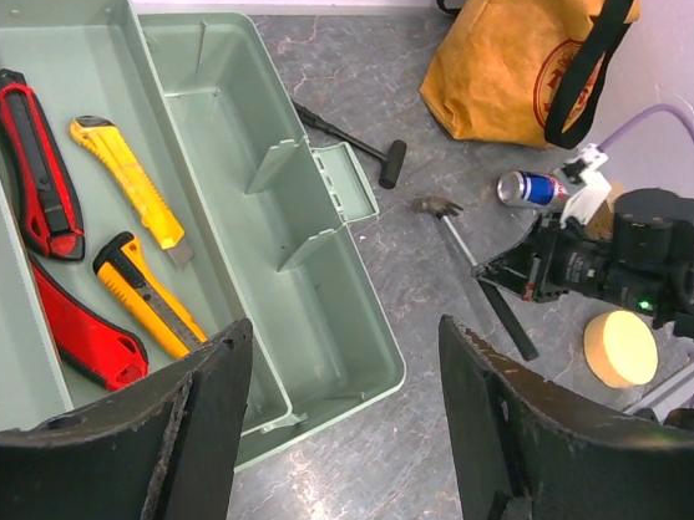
Give me the range from the camera to pixel (173, 162).
approx. 39.8 cm
Nearer to camera: pixel (314, 122), or pixel (176, 439)?
pixel (176, 439)
what is the distance from camera to pixel (233, 343) minus the distance to pixel (168, 504)
approx. 4.4 cm
From this vantage point, how far off is pixel (511, 24)?
approx. 65.4 cm
the depth at pixel (259, 215)?
approx. 56.7 cm
What's the spatial distance between pixel (233, 343) and pixel (168, 504)?
approx. 4.8 cm
